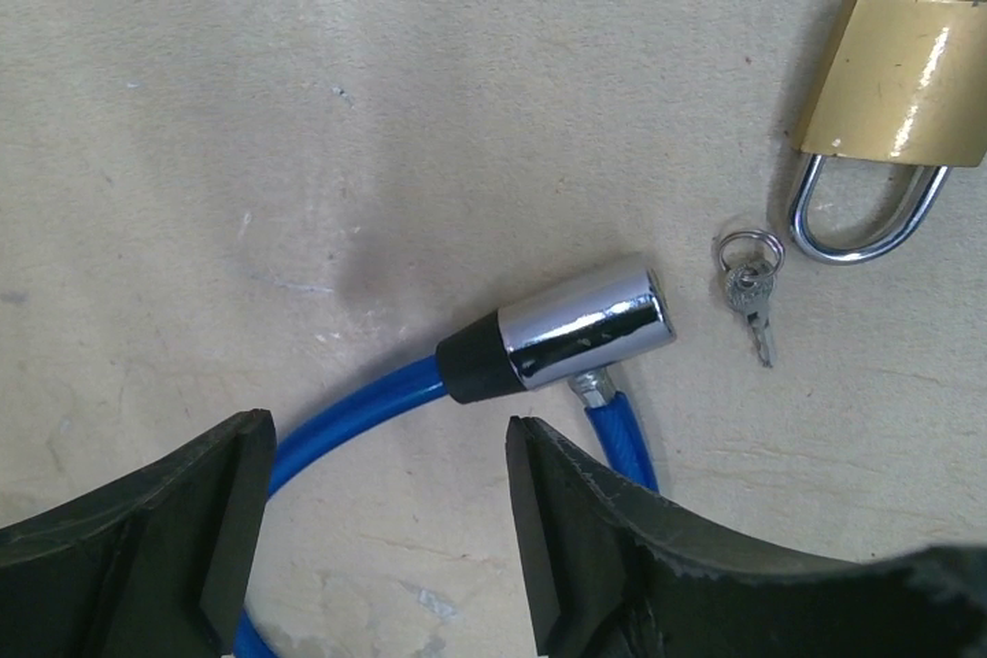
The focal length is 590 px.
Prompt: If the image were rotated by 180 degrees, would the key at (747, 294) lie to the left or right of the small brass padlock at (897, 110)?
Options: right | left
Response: right

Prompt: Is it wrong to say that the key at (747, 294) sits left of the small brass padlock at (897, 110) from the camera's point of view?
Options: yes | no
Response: no

